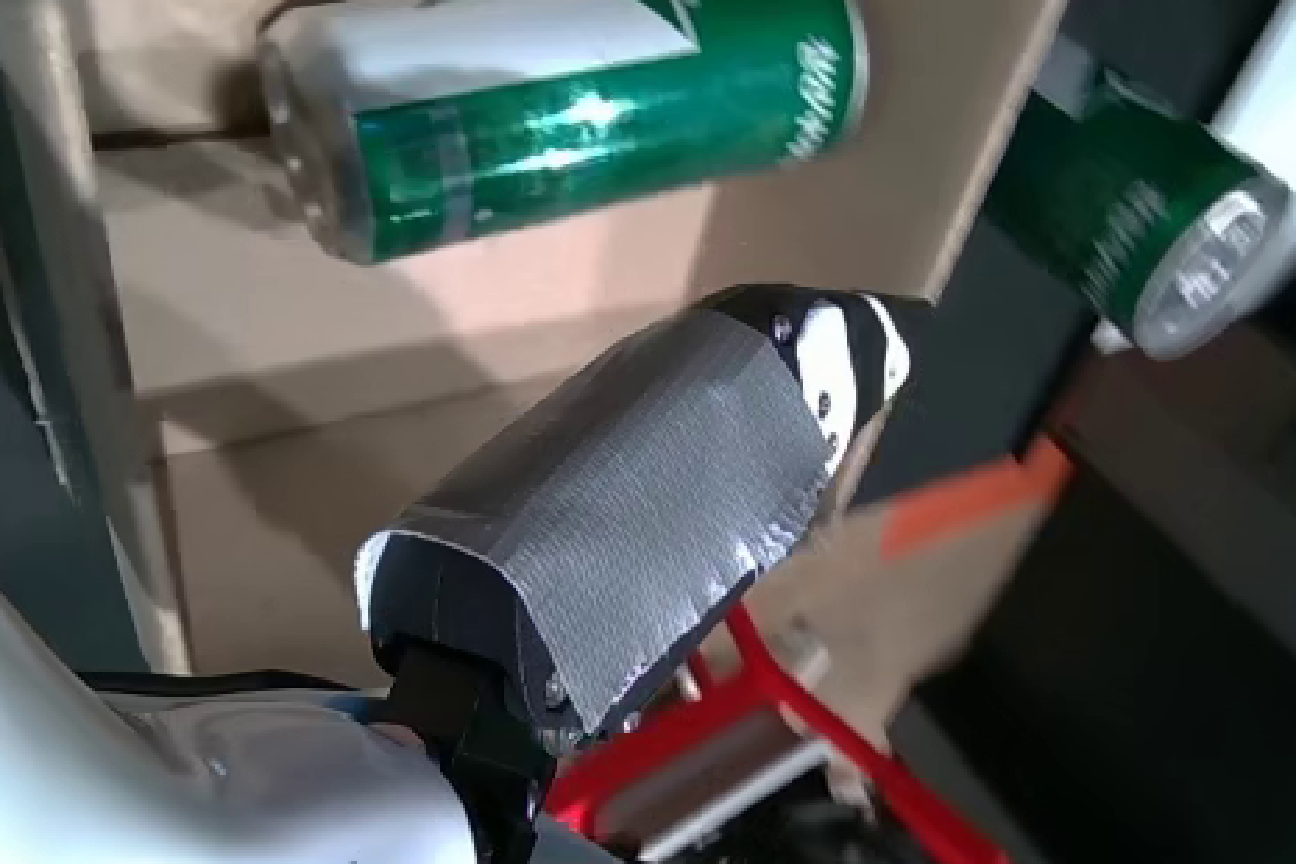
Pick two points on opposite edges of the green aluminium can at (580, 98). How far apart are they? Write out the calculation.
Real size ≈ 13.5 cm
Edge pixels: (278, 142), (865, 58)
Size in pixels = sqrt((865 - 278)^2 + (142 - 58)^2) = 593 px
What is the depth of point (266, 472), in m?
0.297
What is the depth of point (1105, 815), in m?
2.470
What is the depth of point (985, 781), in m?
2.548
